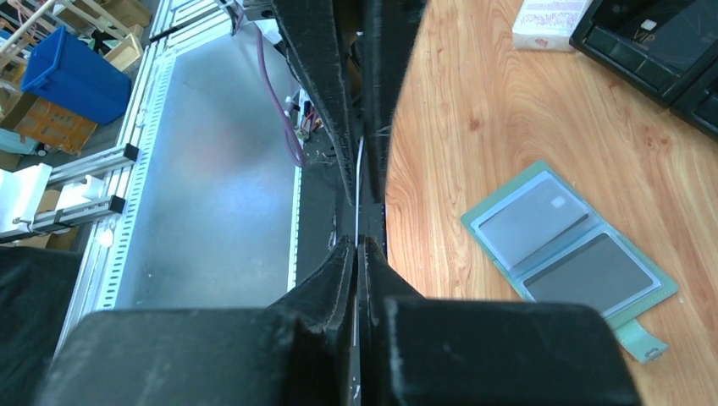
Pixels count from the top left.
**Question:** Does the camera see the spot at pixel (661,233) from a shorter distance than the spot at pixel (538,111)? (yes/no)
**Answer:** Yes.

**Question:** Does the camera see the spot at pixel (257,292) from a shorter distance than the spot at pixel (695,55)? (yes/no)
**Answer:** No.

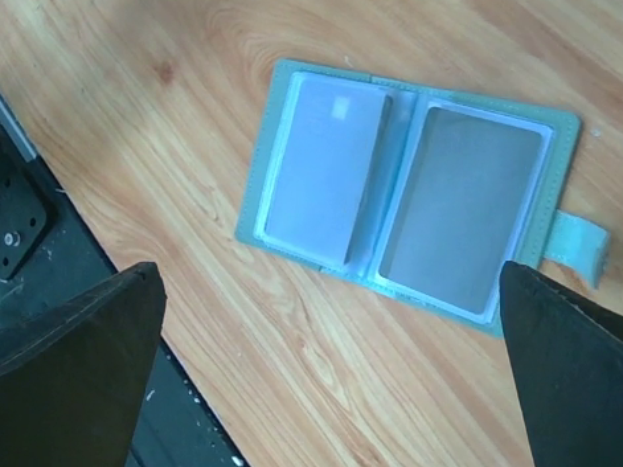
**Question:** Does the camera see the spot at pixel (13,427) from a shorter distance than the spot at pixel (453,465)? (yes/no)
**Answer:** Yes.

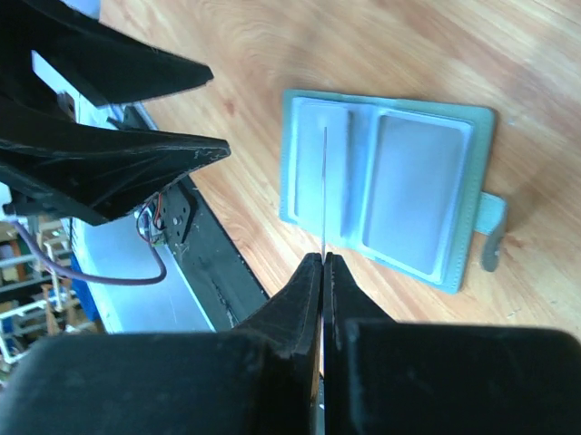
**Question:** Does the camera see the spot at pixel (152,342) from a shorter distance than the spot at pixel (358,108)? (yes/no)
**Answer:** Yes.

